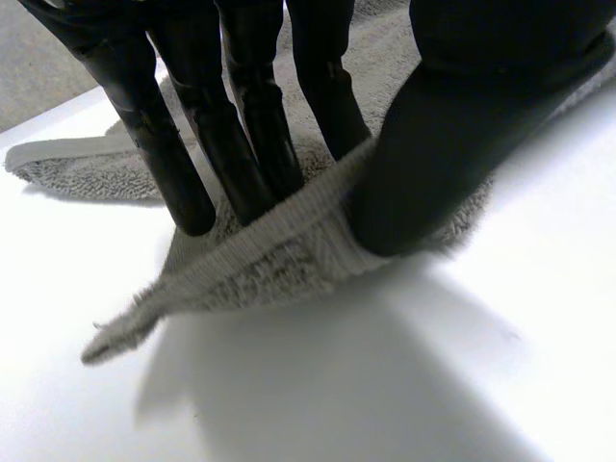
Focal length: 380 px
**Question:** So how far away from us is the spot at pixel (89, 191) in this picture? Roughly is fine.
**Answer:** Approximately 26 cm.

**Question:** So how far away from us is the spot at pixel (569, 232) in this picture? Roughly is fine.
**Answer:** Approximately 17 cm.

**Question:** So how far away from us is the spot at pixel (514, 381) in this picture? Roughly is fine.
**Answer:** Approximately 13 cm.

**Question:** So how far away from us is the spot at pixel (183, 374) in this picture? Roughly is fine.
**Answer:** Approximately 16 cm.

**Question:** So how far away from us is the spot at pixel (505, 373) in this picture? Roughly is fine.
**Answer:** Approximately 14 cm.

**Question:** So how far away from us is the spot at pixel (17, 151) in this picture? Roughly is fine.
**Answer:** Approximately 29 cm.

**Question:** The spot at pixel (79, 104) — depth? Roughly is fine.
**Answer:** Approximately 58 cm.

